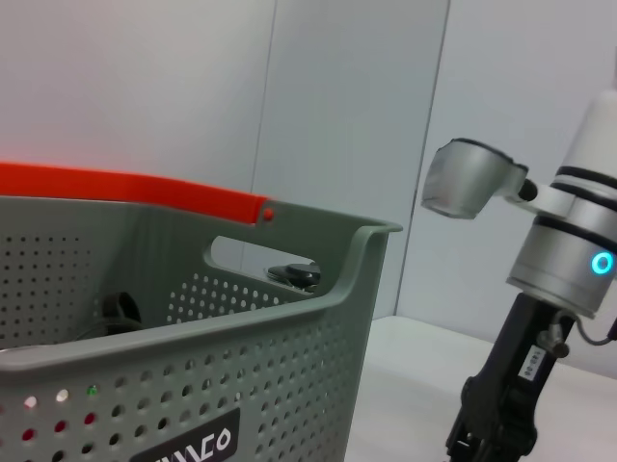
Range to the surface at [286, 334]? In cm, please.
About 27.6cm
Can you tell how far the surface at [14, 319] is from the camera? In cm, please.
About 43.0cm
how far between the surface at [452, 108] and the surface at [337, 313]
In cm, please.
About 66.6cm
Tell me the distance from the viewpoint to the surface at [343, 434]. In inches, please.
About 14.1in
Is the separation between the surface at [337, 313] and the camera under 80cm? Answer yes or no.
Yes
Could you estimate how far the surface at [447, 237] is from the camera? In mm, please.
About 917mm
